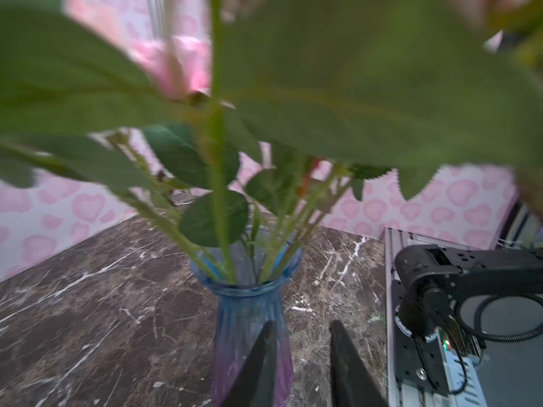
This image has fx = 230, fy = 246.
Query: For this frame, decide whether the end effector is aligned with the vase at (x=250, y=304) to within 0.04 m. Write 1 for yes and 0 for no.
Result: 0
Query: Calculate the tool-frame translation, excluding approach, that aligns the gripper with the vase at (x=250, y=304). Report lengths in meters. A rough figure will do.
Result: 0.05 m to the left / 0.08 m down.
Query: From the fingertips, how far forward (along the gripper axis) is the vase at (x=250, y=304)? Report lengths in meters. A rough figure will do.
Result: 0.08 m.
